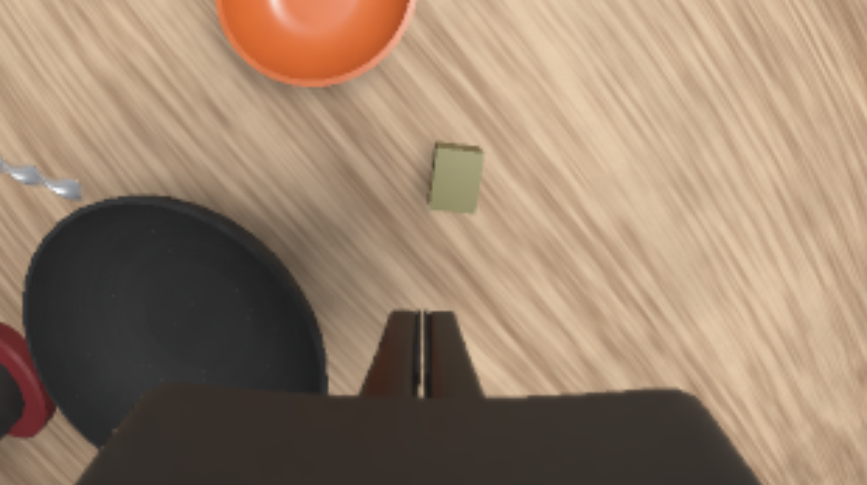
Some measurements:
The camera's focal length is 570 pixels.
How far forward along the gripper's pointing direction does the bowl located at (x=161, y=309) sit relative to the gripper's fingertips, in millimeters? 151
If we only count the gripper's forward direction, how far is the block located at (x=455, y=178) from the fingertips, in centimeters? 13.8
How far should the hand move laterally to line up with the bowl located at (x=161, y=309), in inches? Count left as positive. +6.1
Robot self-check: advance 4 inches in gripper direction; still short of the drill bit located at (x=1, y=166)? yes
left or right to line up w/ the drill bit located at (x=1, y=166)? left
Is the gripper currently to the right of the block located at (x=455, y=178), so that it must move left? no
